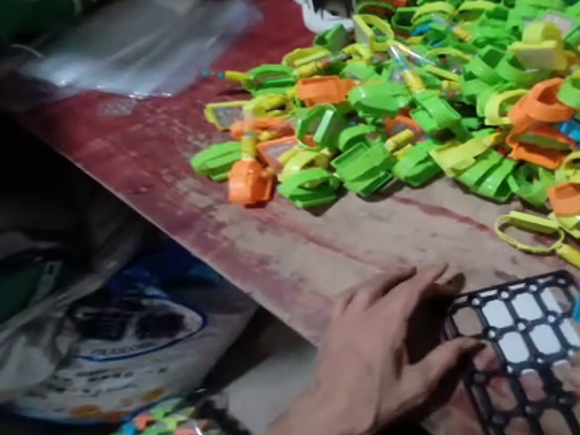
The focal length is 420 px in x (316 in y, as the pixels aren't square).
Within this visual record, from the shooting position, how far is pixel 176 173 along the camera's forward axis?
1.590 ft

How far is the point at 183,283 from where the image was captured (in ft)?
2.588

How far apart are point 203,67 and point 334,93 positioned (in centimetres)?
24.5

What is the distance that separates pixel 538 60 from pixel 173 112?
405mm

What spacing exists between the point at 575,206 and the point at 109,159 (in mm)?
469

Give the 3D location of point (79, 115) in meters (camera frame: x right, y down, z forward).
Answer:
(-0.226, -0.155, 0.581)

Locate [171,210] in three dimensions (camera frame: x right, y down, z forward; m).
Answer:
(-0.104, -0.009, 0.459)

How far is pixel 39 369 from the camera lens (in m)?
0.757

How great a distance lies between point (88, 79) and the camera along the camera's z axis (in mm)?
611

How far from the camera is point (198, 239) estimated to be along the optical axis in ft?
1.398

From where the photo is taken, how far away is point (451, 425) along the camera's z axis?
0.269 meters

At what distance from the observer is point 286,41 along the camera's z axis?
581 millimetres

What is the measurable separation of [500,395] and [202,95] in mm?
514

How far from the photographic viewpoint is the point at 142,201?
477 millimetres

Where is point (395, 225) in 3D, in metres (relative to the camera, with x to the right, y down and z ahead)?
(0.097, 0.010, 0.378)

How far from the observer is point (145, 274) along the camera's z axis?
0.771 m
